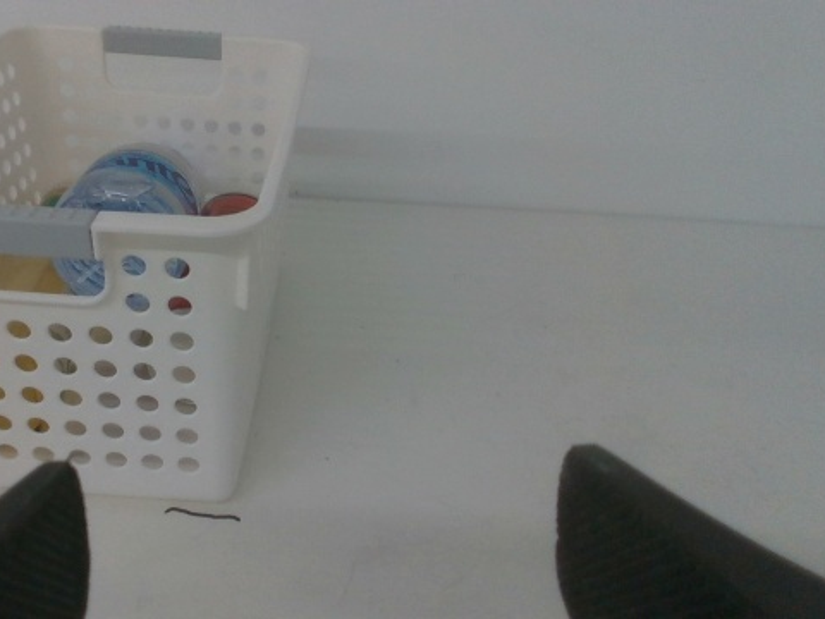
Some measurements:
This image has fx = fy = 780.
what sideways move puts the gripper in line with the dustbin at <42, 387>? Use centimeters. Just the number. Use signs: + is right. -10.1
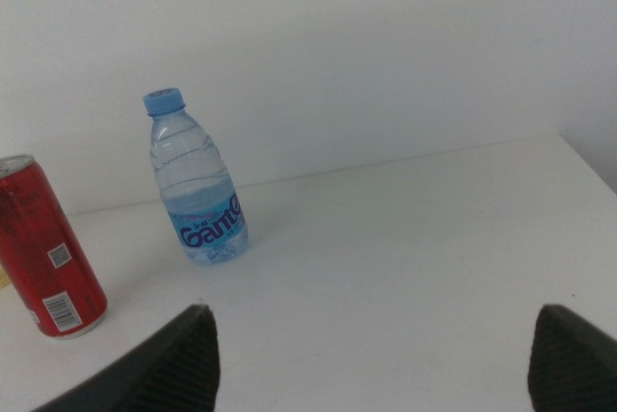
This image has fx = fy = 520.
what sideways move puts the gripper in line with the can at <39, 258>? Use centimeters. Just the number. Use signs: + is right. -24.9
